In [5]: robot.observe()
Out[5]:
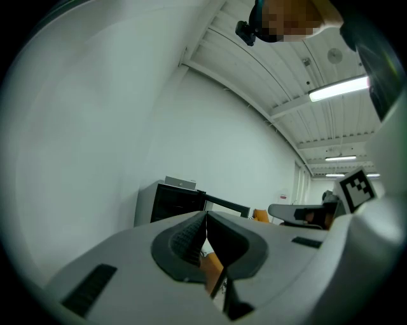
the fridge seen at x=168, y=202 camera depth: 0.69 meters
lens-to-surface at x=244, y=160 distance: 1.46 meters
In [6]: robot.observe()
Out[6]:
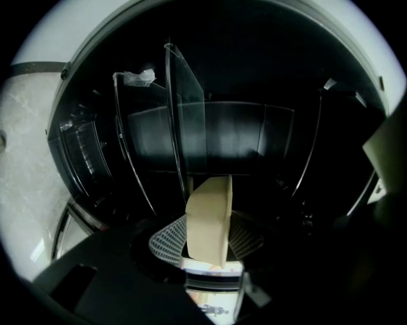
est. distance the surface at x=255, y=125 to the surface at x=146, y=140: 0.40 meters
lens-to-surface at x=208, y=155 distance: 0.36 meters
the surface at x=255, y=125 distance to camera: 0.28 meters
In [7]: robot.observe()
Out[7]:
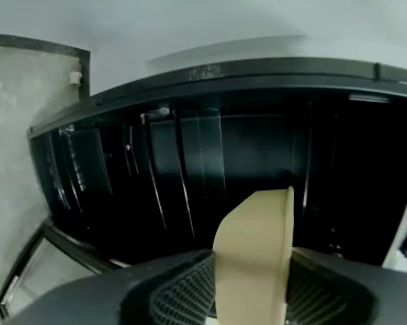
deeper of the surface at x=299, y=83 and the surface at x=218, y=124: the surface at x=218, y=124
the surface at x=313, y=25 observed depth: 0.31 meters
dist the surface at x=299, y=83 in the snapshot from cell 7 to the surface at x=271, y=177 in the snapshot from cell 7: 0.36 meters
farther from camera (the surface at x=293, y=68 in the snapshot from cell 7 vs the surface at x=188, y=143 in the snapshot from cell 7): the surface at x=188, y=143 in the snapshot from cell 7
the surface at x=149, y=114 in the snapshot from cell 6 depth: 0.29 meters
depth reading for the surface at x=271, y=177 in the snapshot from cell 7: 0.46 meters
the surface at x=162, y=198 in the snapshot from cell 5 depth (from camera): 0.66 meters
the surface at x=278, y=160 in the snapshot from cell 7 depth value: 0.44 meters
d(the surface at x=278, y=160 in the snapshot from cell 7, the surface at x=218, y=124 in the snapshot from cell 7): 0.20 meters
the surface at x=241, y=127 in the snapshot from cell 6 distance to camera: 0.29 meters
